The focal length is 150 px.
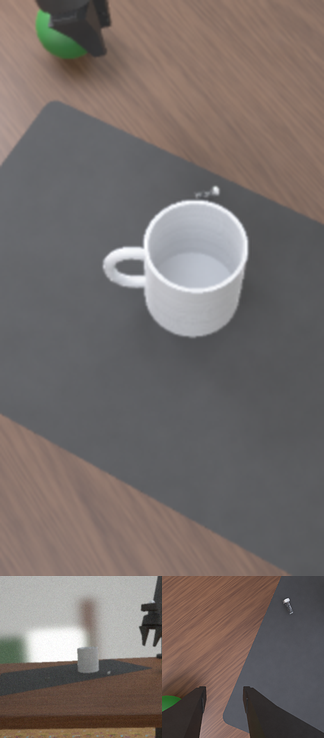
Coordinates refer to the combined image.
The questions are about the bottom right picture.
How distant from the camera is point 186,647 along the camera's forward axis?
207mm

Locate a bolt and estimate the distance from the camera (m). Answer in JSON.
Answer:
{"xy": [288, 605], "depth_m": 0.234}

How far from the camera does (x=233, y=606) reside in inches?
8.82

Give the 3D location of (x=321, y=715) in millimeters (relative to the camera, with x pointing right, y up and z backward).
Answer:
(119, -90, -245)

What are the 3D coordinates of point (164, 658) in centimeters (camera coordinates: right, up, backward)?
(-11.4, -0.2, -20.0)

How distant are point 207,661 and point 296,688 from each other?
5.57 inches

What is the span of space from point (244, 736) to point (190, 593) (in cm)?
22.7

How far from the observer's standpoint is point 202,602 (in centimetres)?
21.4

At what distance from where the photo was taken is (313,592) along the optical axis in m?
0.251

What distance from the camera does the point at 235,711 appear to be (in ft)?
0.714

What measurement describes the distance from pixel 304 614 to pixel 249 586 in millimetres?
96

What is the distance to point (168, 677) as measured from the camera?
0.656 ft

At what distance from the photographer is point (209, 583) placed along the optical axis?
0.715ft

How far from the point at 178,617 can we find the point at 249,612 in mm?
107

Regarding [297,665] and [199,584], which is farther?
[297,665]

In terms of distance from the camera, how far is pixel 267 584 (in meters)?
0.236
